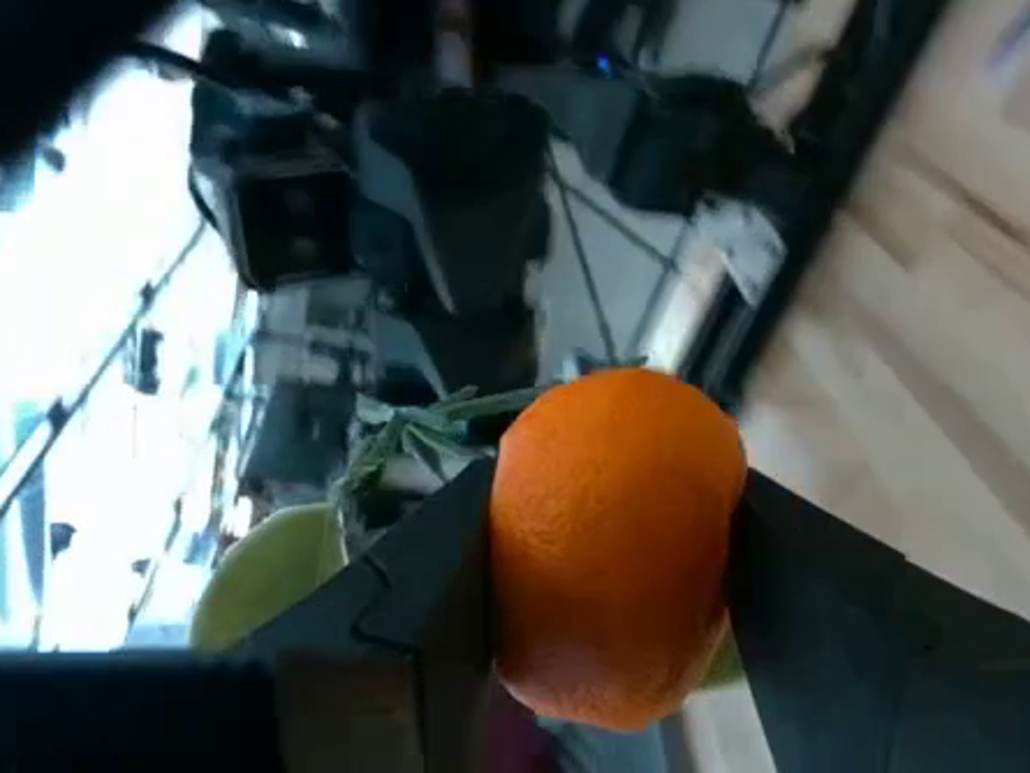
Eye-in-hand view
the small orange located at x=619, y=475 estimated length ... 4.2 cm
the small orange located at x=619, y=475 grip opening ... 2.8 cm
measured depth of the small orange located at x=619, y=475 ... 8.5 cm
